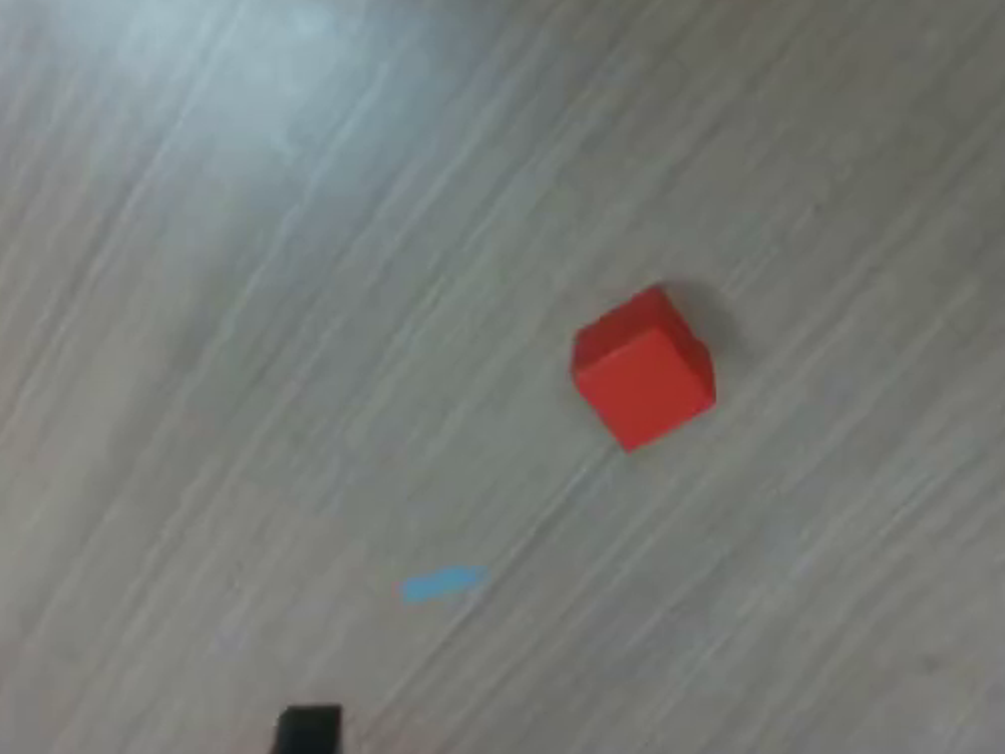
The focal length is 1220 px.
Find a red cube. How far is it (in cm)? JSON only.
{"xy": [642, 369], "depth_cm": 28.9}
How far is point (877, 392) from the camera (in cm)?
31.0
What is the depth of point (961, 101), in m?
0.278
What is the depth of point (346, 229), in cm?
31.4
